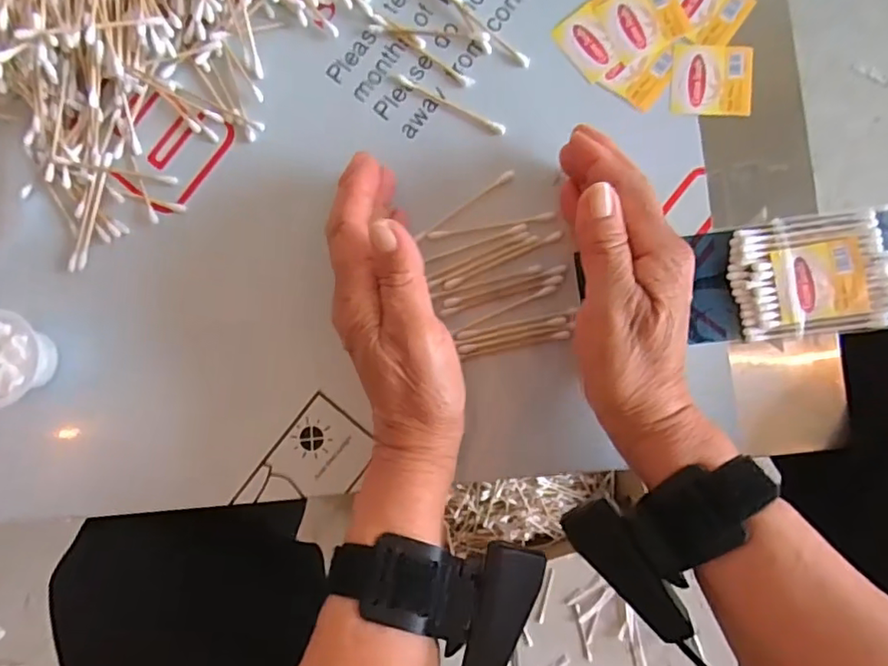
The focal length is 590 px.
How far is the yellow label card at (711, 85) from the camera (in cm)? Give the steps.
Edge pixels: (671, 80), (752, 80)
True size ≈ 4.5 cm
Size in the image = 752 - 671 = 81 px
Depth = focal length * true size / size in the image = 590 * 4.5 / 81 = 32.8 cm
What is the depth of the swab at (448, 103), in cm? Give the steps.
Edge pixels: (389, 76), (505, 133)
True size ≈ 7.5 cm
Size in the image = sqrt((505 - 389)^2 + (133 - 76)^2) = 129 px
Depth = focal length * true size / size in the image = 590 * 7.5 / 129 = 34.3 cm
